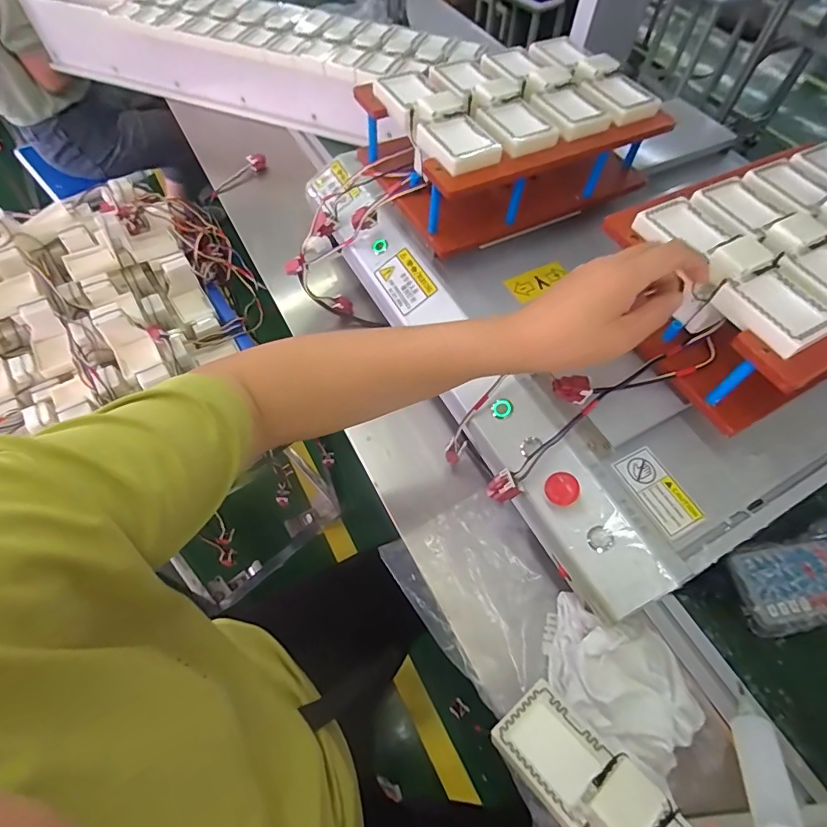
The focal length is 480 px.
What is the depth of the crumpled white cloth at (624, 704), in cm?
43.1
